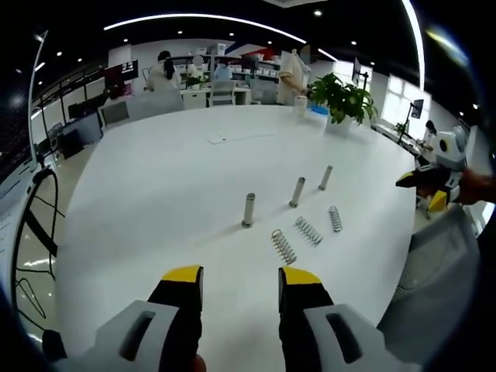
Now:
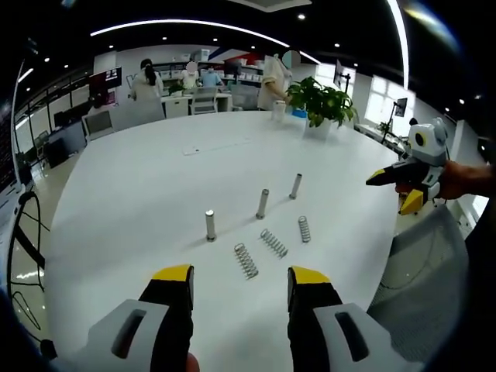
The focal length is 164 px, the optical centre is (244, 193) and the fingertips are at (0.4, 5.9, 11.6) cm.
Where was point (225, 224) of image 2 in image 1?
[261, 210]
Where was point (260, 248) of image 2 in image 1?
[296, 235]
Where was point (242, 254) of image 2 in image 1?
[279, 240]
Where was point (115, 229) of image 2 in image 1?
[137, 216]
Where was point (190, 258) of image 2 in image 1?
[220, 247]
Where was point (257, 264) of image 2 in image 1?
[295, 250]
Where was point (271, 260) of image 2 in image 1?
[307, 247]
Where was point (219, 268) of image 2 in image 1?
[256, 254]
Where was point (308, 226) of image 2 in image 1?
[339, 216]
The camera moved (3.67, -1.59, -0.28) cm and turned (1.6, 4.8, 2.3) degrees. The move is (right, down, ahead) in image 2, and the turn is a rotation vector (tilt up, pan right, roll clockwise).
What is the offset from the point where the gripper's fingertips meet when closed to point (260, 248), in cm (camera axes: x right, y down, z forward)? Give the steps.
In image 1: (296, 235)
Lens distortion: too large to triangulate
Depth ≈ 24.3 cm
Right of the camera ≈ 2.6 cm
Down from the camera ≈ 8.5 cm
From the fingertips = (right, down, depth) − fingertips = (2.6, 8.5, 24.3) − (0.4, 5.9, 11.6) = (2.2, 2.6, 12.7) cm
Between the fingers? no
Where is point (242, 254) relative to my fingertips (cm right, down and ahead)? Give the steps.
In image 1: (279, 240)
Lens distortion: too large to triangulate
Depth ≈ 23.2 cm
Right of the camera ≈ -0.3 cm
Down from the camera ≈ 9.1 cm
From the fingertips = (right, down, depth) − fingertips = (-0.3, 9.1, 23.2) − (0.4, 5.9, 11.6) = (-0.7, 3.2, 11.6) cm
Between the fingers? no
